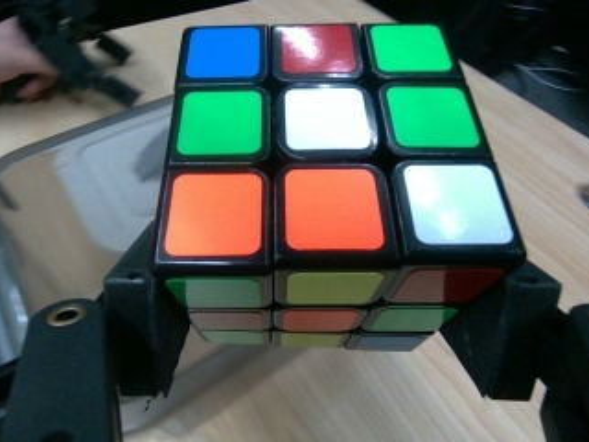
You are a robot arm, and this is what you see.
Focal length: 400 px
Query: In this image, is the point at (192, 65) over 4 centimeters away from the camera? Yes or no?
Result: yes
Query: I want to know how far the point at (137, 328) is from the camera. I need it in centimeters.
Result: about 6.9 centimeters
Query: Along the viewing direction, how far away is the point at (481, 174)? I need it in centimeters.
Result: about 7.6 centimeters
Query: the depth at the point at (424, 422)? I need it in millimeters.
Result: about 264 millimeters
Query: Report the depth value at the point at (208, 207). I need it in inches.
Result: about 2.8 inches
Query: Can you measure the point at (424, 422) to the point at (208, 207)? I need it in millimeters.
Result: about 254 millimeters
